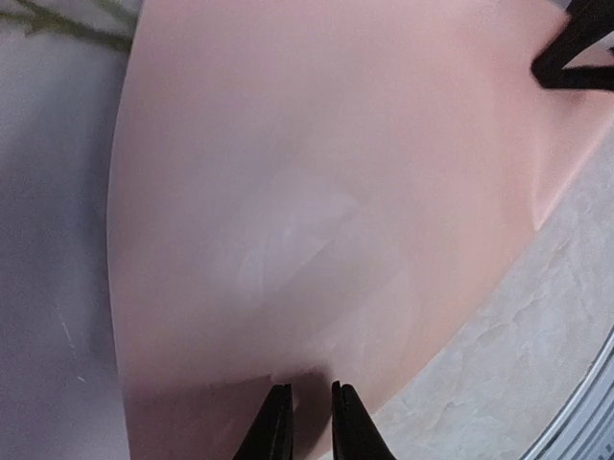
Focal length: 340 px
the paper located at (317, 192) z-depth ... 131 mm
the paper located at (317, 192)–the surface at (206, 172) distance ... 43 mm
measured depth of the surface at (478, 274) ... 139 mm
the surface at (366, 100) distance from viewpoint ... 134 mm
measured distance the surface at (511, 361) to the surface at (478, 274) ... 56 mm
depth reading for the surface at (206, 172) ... 125 mm
